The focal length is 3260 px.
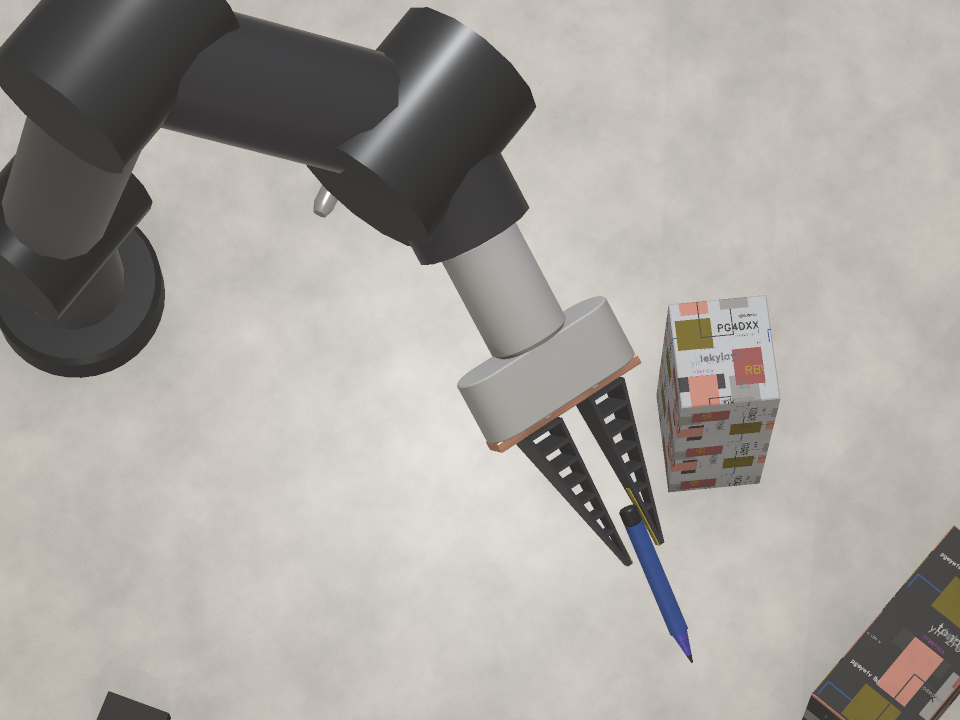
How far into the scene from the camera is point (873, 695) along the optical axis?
2155 millimetres

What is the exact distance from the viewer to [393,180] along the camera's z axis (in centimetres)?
180.2

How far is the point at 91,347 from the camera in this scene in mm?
2302

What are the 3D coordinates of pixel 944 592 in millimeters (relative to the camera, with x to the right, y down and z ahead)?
(310, 155, 2178)

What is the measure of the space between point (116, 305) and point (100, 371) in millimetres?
50

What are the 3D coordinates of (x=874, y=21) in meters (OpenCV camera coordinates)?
(0.293, -0.251, 2.419)

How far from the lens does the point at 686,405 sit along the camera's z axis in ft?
6.959

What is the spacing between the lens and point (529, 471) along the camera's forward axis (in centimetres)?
230.6

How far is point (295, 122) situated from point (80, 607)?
0.599 metres

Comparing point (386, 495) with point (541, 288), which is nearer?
point (541, 288)

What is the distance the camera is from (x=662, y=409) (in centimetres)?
228.0

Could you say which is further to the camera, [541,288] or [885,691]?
[885,691]

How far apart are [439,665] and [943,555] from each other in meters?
0.356

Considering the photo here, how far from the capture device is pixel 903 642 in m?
2.167

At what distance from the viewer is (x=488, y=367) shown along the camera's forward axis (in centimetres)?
188.2

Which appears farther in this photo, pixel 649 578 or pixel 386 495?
pixel 386 495

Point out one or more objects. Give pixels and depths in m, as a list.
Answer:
- marker [656,577]: 1.923 m

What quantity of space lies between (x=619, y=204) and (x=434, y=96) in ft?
1.885
